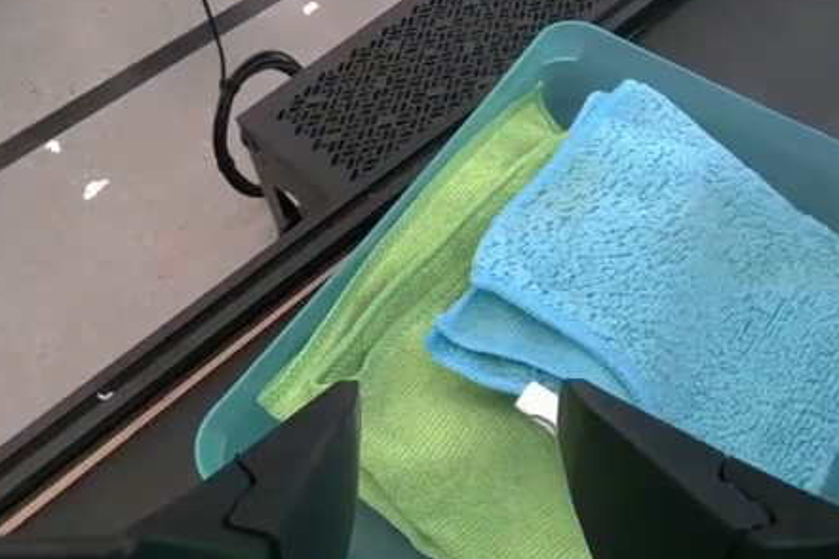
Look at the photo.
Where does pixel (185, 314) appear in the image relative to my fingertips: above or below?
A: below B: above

B

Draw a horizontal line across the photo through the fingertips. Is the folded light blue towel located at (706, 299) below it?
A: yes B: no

B

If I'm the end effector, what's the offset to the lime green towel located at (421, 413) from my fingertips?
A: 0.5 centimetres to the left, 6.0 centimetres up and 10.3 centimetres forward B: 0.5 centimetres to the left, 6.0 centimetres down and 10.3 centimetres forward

B

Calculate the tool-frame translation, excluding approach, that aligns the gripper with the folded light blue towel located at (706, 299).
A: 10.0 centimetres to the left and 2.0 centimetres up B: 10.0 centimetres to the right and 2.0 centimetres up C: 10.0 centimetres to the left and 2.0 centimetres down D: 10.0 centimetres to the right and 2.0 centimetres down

D

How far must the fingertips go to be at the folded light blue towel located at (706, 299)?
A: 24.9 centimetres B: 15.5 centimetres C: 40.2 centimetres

B

